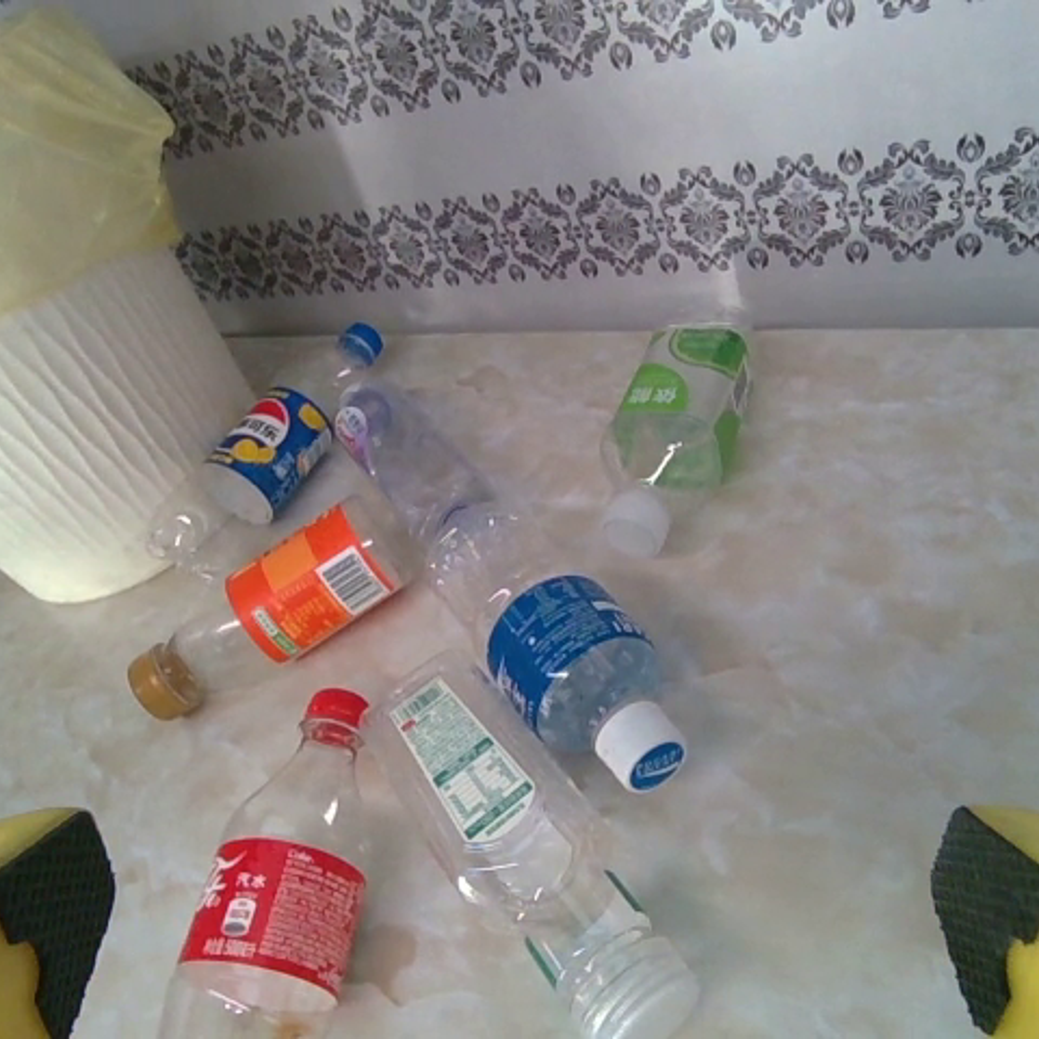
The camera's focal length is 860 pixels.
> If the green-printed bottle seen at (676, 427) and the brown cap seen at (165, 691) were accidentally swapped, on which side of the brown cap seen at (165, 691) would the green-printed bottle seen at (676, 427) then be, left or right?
left
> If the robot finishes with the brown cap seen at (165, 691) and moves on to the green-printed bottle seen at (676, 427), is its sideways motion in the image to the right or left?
right
